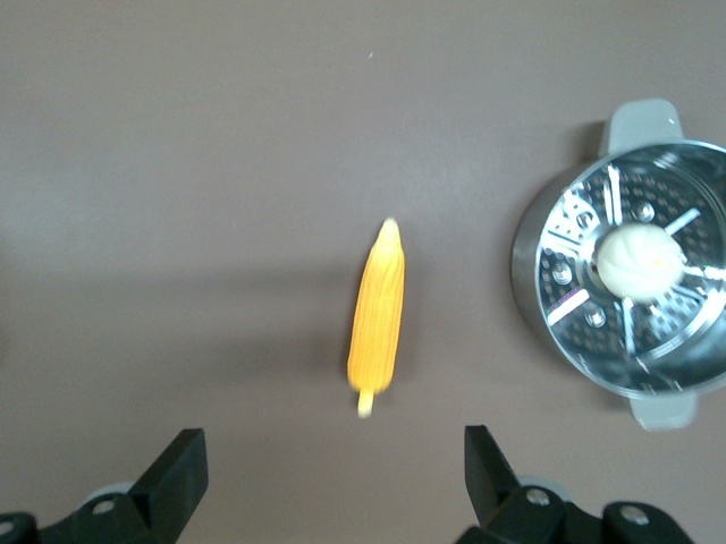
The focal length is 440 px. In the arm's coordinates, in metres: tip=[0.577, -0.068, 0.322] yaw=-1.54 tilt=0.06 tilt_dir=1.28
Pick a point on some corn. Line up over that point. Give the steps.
Corn: at (377, 322)
Spot straight below the gripper: (367, 305)
Gap right in the picture ≈ 0.010 m
Gap up in the picture ≈ -0.017 m
Picture right, in the arm's axes = (cos(yaw), sin(yaw)) = (cos(-1.54), sin(-1.54)) = (0.031, -1.000)
Picture up, in the arm's axes = (-sin(yaw), cos(yaw)) = (1.000, 0.031)
Move = gap right * picture right + gap up * picture up = 0.010 * (0.031, -1.000) + (-0.017) * (1.000, 0.031) = (-0.017, -0.011) m
New position = tip + move = (0.577, -0.068) + (-0.017, -0.011) = (0.560, -0.079) m
Length of the move = sqrt((-0.017)^2 + (-0.011)^2) = 0.02025 m
Lined up to begin with (within 0.02 m)? 0.02025 >= 0.02, so no
